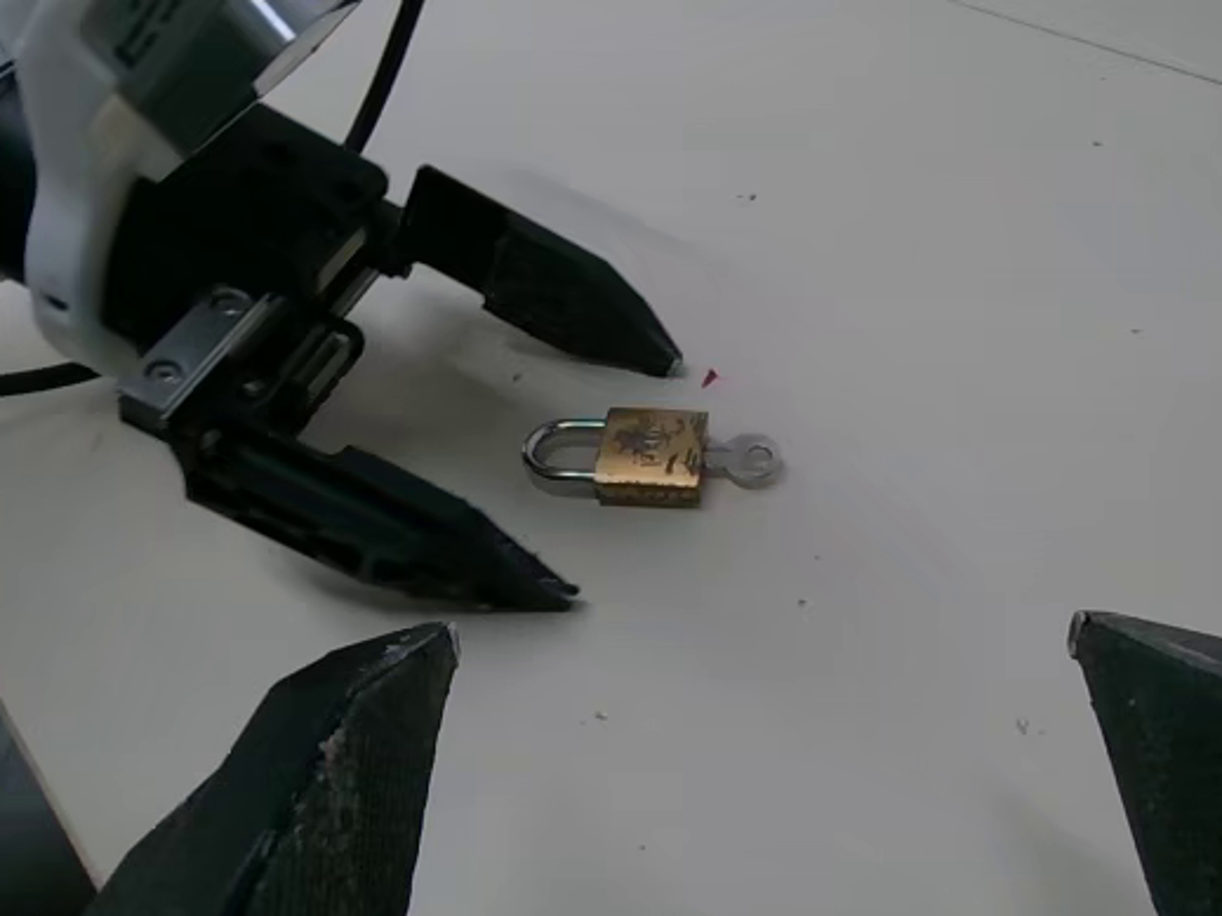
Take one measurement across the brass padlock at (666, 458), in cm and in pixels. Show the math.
Real span: about 5.7 cm
Edge pixels: (526, 458), (778, 458)
Span in the image = 778 - 526 = 252 px
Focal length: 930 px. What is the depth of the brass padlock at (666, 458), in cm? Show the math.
Depth = focal length * real span / span in the image = 930 * 5.7 / 252 = 21.0 cm
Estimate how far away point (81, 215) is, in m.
0.154
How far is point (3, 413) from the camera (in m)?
0.230
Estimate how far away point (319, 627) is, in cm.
18.8
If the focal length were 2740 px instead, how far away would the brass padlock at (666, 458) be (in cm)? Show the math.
Depth = focal length * real span / span in the image = 2740 * 5.7 / 252 = 62.0 cm
